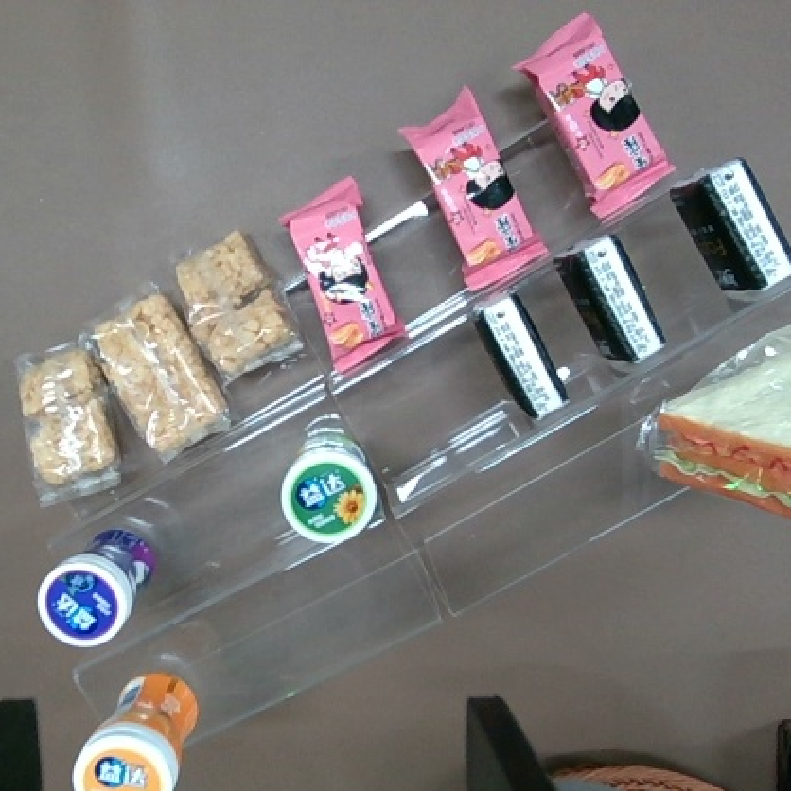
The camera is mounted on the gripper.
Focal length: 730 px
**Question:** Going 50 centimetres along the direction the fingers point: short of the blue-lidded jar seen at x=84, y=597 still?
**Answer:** No

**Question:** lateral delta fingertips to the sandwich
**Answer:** Best guess: 24.0 centimetres to the right.

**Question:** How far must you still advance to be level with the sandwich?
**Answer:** The sandwich is 20.1 centimetres ahead.

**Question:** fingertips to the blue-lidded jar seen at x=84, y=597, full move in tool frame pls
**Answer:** The gripper should go 12.6 centimetres to the left, 6.9 centimetres down and 28.0 centimetres forward.

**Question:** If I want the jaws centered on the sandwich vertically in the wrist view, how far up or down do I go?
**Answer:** The sandwich is 3.8 centimetres up.

